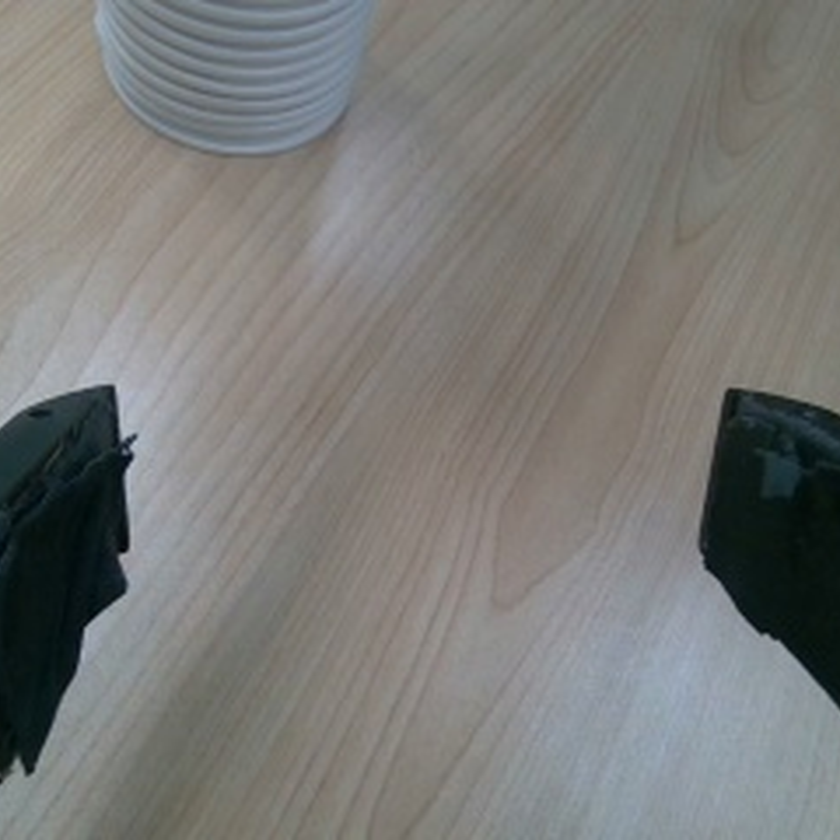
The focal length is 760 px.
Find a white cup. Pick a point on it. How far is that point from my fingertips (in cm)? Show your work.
Where the fingertips would meet: at (407, 433), depth ≈ 11.2 cm
White cup: at (232, 71), depth ≈ 18.3 cm
Forward = object depth - fingertip depth = 18.3 - 11.2 = 7.1 cm
Right of the fingertips ≈ -3.6 cm
Down from the fingertips ≈ -8.6 cm
Total distance = sqrt(forward^2 + right^2 + down^2) = sqrt(7.1^2 + (-3.6)^2 + (-8.6)^2) = 11.7 cm
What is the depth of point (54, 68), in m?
0.210
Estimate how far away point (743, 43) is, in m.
0.271
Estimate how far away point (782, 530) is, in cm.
8.0
